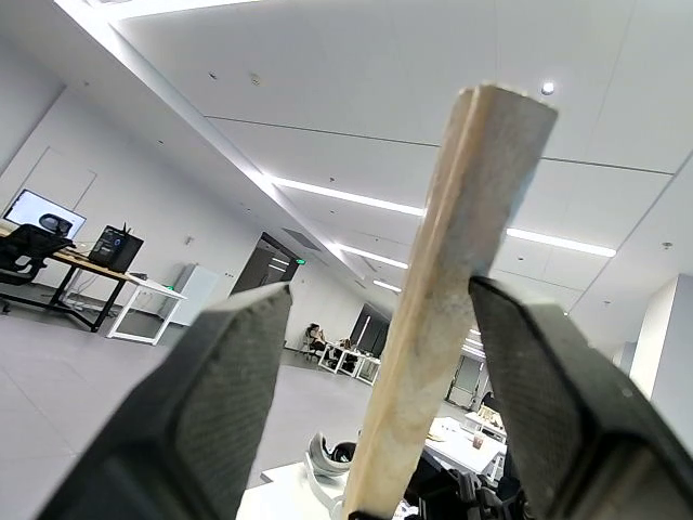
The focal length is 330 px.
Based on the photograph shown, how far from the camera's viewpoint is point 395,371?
0.379 ft

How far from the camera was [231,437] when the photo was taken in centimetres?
6.9

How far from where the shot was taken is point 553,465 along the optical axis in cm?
5.7

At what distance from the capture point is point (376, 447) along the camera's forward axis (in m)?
0.129

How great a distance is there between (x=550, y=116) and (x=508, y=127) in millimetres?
11

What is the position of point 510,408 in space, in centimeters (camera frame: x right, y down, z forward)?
(3.4, 2.9, 7.3)

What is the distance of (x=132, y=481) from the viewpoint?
0.161ft

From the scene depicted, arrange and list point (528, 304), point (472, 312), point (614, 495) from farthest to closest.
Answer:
point (472, 312) → point (528, 304) → point (614, 495)

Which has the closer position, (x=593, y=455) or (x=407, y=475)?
(x=593, y=455)

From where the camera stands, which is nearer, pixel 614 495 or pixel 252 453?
pixel 614 495

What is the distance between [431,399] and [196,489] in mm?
89

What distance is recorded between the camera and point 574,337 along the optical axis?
62 millimetres

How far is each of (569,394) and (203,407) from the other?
0.208 feet

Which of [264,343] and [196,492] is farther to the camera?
[264,343]

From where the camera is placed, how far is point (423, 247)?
0.103 m

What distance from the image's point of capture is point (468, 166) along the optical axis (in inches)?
3.77

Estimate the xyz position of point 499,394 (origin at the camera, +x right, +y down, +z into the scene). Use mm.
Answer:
(34, 28, 78)

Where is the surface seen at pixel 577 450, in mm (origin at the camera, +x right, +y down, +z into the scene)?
(34, 27, 51)

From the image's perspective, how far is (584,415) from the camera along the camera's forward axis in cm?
5.0

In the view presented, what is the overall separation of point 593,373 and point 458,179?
6.2 centimetres

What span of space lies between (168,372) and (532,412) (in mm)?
69

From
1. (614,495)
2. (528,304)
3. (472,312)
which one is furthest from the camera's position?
(472,312)
